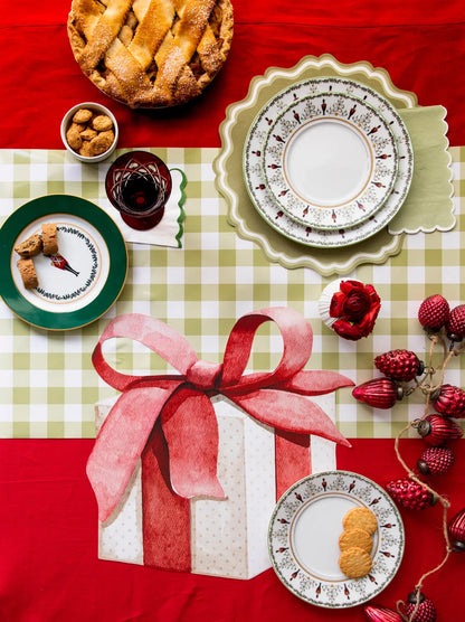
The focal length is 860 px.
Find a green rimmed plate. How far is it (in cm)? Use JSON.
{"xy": [322, 533], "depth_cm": 133.6}
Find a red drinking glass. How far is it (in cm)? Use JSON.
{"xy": [139, 188], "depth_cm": 132.7}
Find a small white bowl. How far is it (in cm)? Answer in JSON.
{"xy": [68, 123], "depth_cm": 133.3}
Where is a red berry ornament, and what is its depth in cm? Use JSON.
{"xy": [409, 493], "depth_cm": 131.0}
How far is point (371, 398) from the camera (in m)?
1.312
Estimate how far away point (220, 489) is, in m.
1.344
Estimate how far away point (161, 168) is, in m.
1.334
